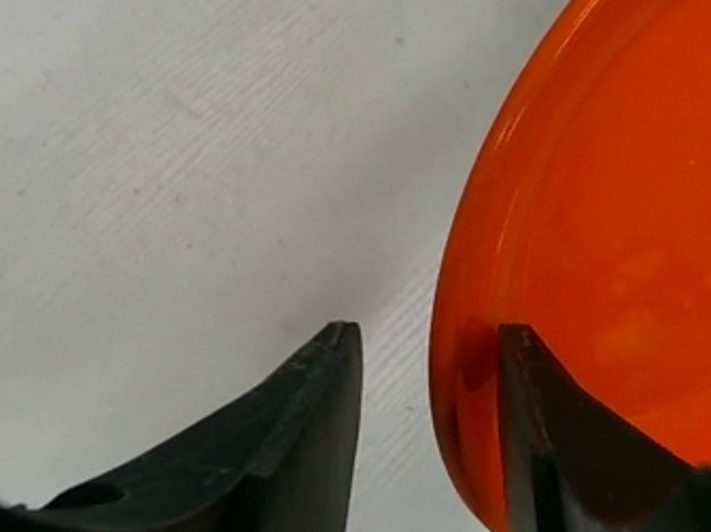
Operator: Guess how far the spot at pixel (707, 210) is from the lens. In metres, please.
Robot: Close to 0.165 metres.
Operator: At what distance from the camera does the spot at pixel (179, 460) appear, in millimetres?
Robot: 88 millimetres from the camera.
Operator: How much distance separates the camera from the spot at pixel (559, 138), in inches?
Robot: It's 5.3 inches away.
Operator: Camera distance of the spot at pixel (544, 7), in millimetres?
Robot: Around 408 millimetres.
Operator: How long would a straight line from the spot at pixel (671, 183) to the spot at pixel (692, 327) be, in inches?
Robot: Straight line: 1.5 inches.
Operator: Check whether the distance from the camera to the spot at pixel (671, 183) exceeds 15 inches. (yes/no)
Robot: No.
